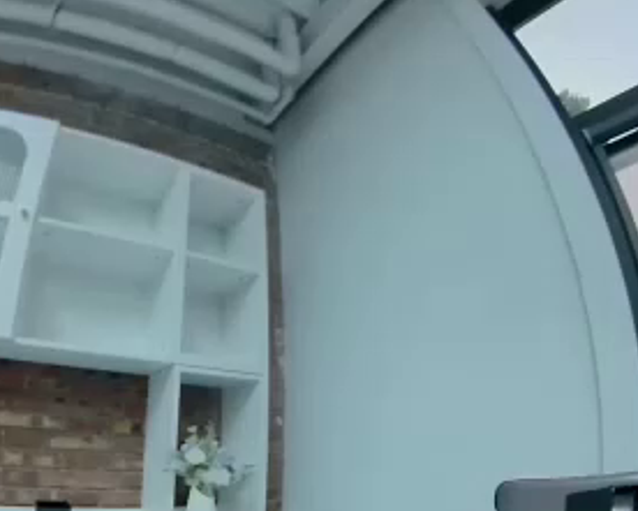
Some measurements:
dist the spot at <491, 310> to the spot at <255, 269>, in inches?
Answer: 26.1 inches
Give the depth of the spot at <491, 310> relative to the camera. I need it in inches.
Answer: 36.5 inches
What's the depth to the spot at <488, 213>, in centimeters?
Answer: 101.3 centimeters
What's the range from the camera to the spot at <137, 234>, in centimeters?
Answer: 108.5 centimeters
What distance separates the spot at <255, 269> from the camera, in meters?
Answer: 1.097 meters
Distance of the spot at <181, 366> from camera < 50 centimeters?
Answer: No
